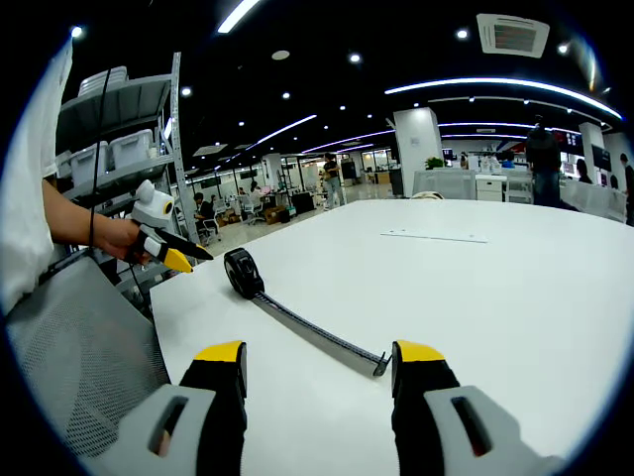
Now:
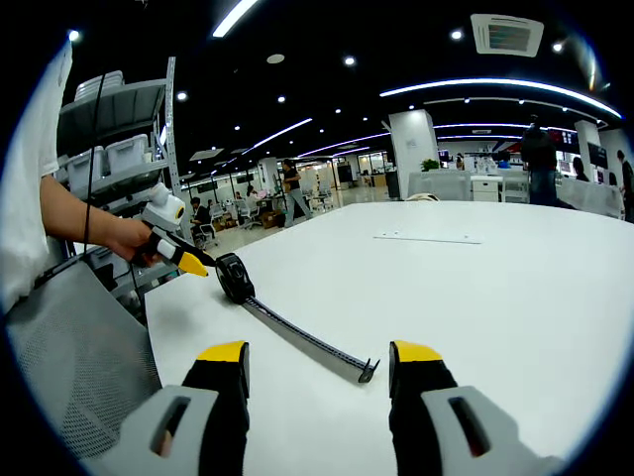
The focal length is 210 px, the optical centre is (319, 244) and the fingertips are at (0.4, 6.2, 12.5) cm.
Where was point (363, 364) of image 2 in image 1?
[378, 358]
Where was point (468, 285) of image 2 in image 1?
[473, 283]
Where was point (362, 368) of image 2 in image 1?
[376, 362]
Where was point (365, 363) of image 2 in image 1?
[379, 357]
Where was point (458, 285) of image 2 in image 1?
[464, 282]
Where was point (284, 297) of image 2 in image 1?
[292, 293]
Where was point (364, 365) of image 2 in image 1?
[378, 359]
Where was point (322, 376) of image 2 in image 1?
[334, 371]
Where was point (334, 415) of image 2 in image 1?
[335, 414]
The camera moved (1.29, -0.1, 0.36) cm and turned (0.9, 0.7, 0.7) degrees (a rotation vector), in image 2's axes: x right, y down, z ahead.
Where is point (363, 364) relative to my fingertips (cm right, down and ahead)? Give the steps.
In image 1: (378, 358)
Lens distortion: too large to triangulate
Depth by eye ≈ 17.8 cm
Right of the camera ≈ 4.3 cm
Down from the camera ≈ 11.7 cm
Offset = (right, down, depth) - fingertips = (4.3, 11.7, 17.8) - (0.4, 6.2, 12.5) = (3.9, 5.5, 5.3) cm
Is that point where the fingertips would close? no
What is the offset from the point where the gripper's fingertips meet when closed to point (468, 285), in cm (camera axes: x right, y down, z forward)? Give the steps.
In image 1: (473, 283)
Lens distortion: too large to triangulate
Depth by eye ≈ 26.6 cm
Right of the camera ≈ 23.4 cm
Down from the camera ≈ 6.3 cm
Offset = (right, down, depth) - fingertips = (23.4, 6.3, 26.6) - (0.4, 6.2, 12.5) = (23.0, 0.1, 14.1) cm
Is that point where the fingertips would close? no
